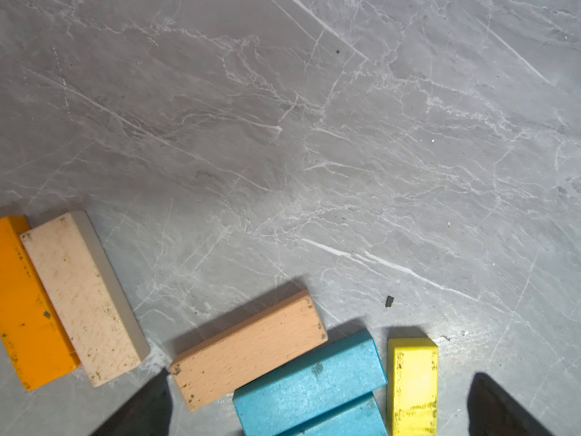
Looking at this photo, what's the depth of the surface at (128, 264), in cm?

20.8 centimetres.

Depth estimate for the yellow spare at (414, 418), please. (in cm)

20.1 centimetres.

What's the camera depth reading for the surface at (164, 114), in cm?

20.3 centimetres.

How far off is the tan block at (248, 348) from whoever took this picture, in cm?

19.7 centimetres.

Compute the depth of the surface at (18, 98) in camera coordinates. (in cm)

20.3 centimetres.

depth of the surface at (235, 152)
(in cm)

20.5 centimetres.

